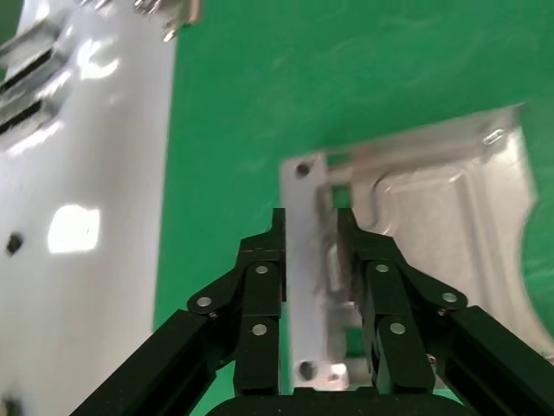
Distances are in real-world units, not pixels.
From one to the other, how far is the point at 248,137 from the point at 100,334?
0.920 feet

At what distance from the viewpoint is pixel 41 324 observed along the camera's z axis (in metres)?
0.434

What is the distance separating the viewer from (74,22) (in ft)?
1.893

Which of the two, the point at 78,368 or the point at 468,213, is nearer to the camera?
the point at 468,213

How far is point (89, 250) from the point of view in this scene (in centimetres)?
42.4

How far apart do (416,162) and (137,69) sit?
40.6cm

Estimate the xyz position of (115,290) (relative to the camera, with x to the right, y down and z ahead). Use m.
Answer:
(-0.167, 0.086, 0.393)

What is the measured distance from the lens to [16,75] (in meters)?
0.559

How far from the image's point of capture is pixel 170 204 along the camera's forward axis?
0.255 meters

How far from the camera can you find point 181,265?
0.777 ft

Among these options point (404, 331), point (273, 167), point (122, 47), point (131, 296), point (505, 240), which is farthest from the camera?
point (122, 47)

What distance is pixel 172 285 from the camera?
0.772ft

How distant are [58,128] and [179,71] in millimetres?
308

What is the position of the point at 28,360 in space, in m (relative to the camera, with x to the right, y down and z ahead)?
(-0.284, 0.174, 0.432)

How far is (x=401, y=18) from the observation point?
0.223 m

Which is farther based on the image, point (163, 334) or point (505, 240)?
point (505, 240)

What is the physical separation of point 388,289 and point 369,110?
13.4 cm

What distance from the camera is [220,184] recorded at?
24.2 centimetres

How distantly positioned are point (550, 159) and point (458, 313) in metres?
0.119

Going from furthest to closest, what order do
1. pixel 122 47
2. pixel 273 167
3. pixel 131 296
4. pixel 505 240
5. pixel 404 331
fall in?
pixel 122 47, pixel 131 296, pixel 273 167, pixel 505 240, pixel 404 331

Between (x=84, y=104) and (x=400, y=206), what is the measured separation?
0.459 m

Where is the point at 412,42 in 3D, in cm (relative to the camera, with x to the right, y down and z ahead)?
(7.8, -9.5, 21.5)
